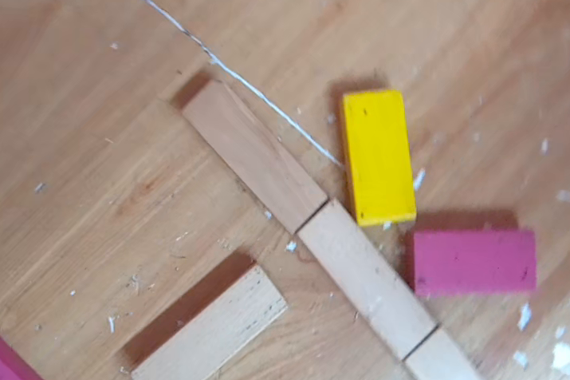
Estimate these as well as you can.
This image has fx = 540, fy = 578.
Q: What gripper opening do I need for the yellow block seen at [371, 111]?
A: 1.2 in
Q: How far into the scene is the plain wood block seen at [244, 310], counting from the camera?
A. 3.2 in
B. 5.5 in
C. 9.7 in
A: C. 9.7 in
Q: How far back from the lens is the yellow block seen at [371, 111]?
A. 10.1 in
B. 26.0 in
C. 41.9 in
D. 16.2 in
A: A. 10.1 in
